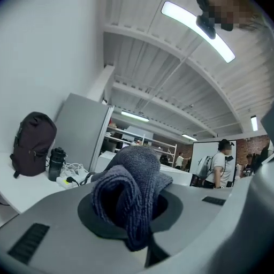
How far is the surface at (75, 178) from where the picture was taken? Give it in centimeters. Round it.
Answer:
approx. 39 centimeters
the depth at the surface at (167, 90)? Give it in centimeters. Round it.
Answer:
approx. 213 centimeters
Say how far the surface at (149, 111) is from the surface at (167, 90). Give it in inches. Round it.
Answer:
approx. 57 inches
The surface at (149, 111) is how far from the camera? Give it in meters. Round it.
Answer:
approx. 3.51 meters
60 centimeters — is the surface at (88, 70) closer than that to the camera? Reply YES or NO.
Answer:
NO
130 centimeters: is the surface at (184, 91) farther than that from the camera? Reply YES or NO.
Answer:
YES
